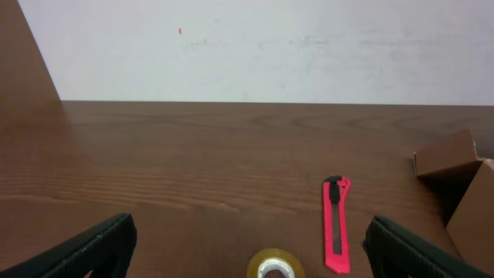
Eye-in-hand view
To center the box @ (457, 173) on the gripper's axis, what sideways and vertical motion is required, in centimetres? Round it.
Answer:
Right 25 cm, down 9 cm
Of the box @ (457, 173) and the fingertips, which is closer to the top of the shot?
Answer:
The box @ (457, 173)
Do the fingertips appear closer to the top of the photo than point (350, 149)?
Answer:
No
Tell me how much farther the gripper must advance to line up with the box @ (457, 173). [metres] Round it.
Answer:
0.18 m
